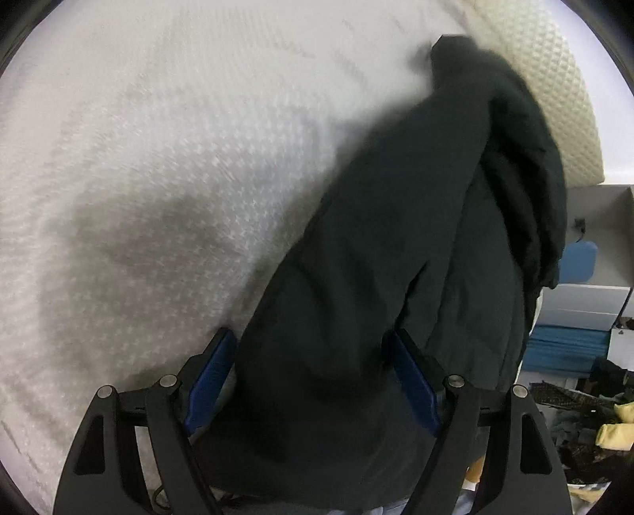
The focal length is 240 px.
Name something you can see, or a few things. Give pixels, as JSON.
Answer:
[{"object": "large dark garment", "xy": [396, 238]}, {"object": "cream textured pillow", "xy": [547, 79]}, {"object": "white bed", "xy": [159, 159]}]

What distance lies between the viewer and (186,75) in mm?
99

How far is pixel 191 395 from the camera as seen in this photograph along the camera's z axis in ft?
0.230

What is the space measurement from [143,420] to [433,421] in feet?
0.331

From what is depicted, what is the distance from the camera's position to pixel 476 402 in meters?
0.063

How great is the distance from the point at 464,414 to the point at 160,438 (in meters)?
0.095

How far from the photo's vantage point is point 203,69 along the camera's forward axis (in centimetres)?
10.4

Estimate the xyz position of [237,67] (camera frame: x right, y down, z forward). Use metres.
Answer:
(-0.048, -0.128, 0.112)

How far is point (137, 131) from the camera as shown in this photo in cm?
9.0

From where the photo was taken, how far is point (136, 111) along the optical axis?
0.291ft

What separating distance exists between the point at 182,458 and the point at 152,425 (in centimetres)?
1.9

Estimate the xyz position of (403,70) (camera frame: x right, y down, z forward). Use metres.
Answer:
(0.086, -0.187, 0.166)

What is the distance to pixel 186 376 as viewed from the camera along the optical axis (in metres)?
0.078

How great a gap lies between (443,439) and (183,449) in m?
0.073

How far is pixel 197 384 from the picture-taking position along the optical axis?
75 mm
